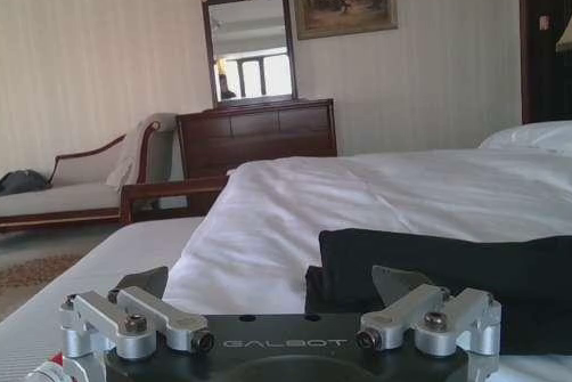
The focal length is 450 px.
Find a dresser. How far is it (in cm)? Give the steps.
Position in the image: (220, 138)
Endpoints: (181, 146), (333, 127)
Size in the image = sqrt((333 - 181)^2 + (146 - 127)^2) = 153 px
Real size ≈ 114.3 cm
Distance from the camera = focal length * real size / size in the image = 450 * 114.3 / 153 = 336.2 cm
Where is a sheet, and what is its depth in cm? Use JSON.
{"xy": [243, 262], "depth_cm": 64.9}
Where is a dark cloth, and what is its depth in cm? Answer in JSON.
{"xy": [21, 180], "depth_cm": 360.3}
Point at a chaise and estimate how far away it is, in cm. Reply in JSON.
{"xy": [79, 175], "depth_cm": 383.8}
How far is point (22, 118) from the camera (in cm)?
391.5
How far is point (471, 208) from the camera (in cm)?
82.2
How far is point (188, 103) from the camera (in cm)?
381.4
